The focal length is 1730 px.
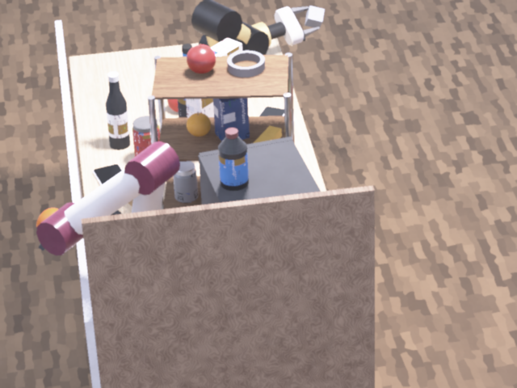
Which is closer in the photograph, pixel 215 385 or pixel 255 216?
pixel 255 216

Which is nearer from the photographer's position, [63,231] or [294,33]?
[63,231]

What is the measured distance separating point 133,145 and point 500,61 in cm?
210.4

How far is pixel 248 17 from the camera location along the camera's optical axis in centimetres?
684.5

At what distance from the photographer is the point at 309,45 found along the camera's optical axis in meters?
6.635

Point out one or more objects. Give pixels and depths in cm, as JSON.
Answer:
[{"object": "cube", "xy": [314, 17], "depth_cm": 529.2}, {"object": "bottle", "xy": [117, 115], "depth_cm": 484.5}]

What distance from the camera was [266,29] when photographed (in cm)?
522.1

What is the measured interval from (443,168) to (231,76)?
63.04 inches

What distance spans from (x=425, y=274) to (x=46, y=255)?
3.990ft

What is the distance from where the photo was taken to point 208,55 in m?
4.443

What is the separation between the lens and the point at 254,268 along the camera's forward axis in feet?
13.266

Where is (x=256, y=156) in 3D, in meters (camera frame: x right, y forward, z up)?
(-0.005, 4.295, 0.094)

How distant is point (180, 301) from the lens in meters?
4.064

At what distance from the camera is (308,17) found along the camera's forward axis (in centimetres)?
528.8

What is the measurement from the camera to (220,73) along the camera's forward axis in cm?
448.1

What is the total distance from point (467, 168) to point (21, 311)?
161.3 centimetres

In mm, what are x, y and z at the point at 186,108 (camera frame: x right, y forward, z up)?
(-203, 4848, 239)

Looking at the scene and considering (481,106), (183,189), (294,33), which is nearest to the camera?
(183,189)
